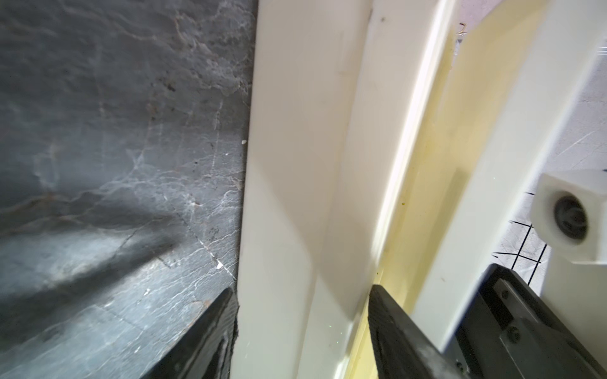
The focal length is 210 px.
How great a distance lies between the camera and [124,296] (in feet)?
0.274

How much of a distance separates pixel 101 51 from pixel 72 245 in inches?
2.22

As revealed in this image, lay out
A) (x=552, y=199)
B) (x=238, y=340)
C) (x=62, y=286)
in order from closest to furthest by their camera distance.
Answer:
(x=62, y=286), (x=552, y=199), (x=238, y=340)

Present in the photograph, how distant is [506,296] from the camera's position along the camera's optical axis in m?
0.134

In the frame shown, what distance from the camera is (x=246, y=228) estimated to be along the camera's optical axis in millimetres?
122

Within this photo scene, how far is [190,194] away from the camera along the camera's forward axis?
0.311ft

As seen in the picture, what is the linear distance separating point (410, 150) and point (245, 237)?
9.6cm

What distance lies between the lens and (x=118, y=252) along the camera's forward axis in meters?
0.078

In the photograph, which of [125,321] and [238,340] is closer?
[125,321]

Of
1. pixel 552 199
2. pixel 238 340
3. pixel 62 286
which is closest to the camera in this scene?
pixel 62 286

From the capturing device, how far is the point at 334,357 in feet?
0.322

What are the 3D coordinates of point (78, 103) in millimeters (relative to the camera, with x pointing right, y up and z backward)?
(-64, 21, -60)

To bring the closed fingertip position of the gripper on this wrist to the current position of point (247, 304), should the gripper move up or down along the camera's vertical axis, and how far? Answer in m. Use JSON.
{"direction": "down", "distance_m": 0.022}

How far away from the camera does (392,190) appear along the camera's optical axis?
72 mm

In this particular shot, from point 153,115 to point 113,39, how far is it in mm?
22

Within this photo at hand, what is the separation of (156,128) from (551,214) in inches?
6.59

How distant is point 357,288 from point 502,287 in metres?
0.124

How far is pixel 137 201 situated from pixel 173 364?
0.052m

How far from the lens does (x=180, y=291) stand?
0.105m

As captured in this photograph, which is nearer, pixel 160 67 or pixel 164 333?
pixel 160 67

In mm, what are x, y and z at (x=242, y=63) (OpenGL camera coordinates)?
(-28, 51, -98)

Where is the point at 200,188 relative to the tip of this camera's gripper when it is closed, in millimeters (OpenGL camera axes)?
(-47, 48, -3)

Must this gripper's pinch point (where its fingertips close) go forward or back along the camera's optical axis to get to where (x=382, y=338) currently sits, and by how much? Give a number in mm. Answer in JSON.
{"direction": "back", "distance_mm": 23}

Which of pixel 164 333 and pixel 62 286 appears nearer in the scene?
pixel 62 286

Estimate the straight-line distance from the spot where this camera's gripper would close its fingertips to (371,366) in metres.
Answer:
0.058

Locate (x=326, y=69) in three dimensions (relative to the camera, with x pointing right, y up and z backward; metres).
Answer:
(0.009, 0.039, -0.079)

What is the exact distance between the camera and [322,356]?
0.101 m
